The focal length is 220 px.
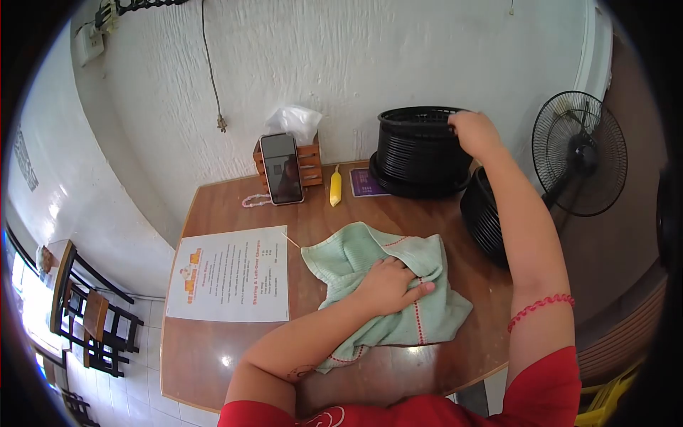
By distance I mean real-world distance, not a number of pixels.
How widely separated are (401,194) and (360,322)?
12.97 inches

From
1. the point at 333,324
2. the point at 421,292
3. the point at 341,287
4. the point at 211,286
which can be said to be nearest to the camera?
the point at 333,324

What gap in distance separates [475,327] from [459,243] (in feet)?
0.59

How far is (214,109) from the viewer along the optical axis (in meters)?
0.40

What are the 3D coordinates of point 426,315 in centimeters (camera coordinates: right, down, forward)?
(13.0, 14.9, 29.0)

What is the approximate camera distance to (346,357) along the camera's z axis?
0.26 m

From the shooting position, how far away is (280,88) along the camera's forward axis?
0.41 meters

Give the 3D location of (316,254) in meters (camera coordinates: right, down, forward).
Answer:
(-0.047, 0.071, 0.410)

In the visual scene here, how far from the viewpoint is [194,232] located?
1.515ft

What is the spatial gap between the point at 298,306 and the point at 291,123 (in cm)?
35.3

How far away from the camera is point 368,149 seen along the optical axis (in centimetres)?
58.7

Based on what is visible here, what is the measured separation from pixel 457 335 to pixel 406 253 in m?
0.18

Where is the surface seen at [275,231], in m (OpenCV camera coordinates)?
(-0.142, 0.031, 0.460)

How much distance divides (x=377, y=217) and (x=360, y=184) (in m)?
0.11

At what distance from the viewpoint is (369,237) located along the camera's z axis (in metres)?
0.44

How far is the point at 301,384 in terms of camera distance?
0.921ft

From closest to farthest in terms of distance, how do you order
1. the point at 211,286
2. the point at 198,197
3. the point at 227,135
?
the point at 211,286 < the point at 227,135 < the point at 198,197

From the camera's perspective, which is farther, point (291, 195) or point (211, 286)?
point (291, 195)

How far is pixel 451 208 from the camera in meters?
0.49

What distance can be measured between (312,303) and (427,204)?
34.5 cm

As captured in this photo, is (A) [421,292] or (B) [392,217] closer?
(A) [421,292]

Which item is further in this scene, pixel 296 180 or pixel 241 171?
pixel 241 171

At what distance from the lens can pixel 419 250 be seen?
33.5 cm
